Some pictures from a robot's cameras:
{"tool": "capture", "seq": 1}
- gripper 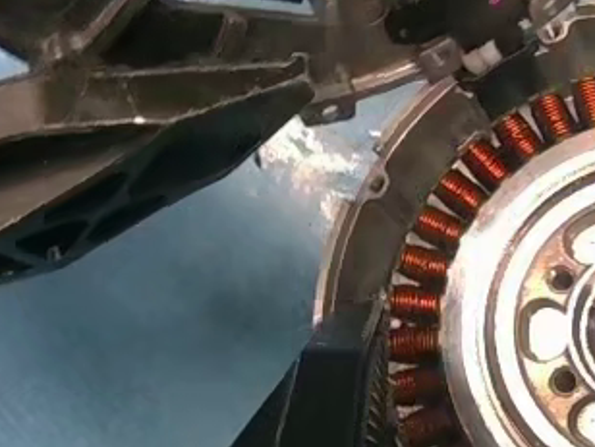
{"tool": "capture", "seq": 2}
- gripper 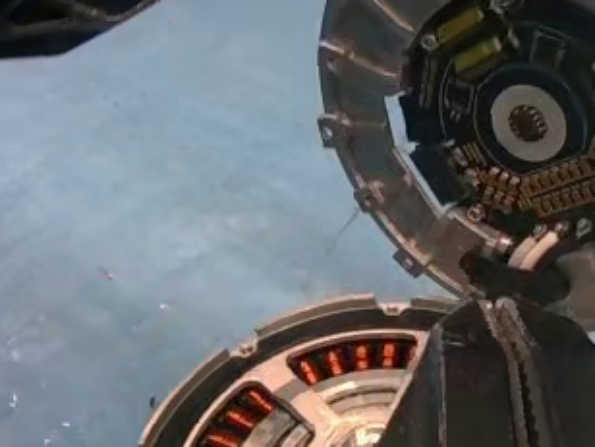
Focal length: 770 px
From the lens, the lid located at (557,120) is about 0.132 m away.
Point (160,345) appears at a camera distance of 0.221 m.
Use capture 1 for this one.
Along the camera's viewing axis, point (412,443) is 0.105 m out.
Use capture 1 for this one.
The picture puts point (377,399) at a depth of 0.086 m.
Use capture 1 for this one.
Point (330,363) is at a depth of 0.078 m.
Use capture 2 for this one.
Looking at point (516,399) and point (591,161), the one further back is point (591,161).
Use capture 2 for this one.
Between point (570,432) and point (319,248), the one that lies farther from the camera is point (319,248).
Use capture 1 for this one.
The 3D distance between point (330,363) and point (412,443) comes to 0.034 m.
